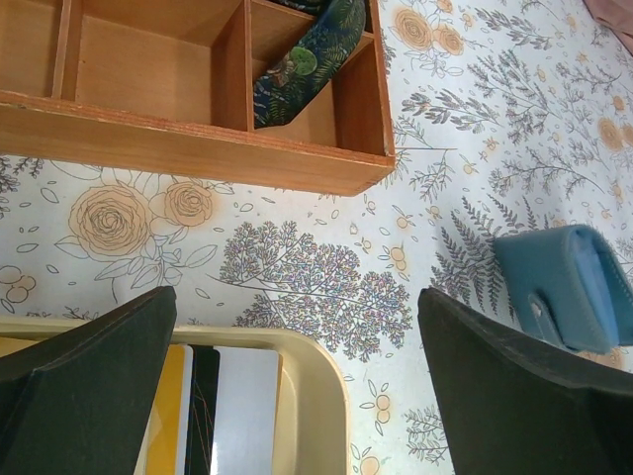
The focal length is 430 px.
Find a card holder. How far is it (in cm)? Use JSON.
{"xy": [577, 306], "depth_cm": 23.5}
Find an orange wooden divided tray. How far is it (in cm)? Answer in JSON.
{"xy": [105, 83], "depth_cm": 23.0}
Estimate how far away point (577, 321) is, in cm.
23.9
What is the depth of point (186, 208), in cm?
23.5
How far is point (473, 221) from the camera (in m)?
0.329
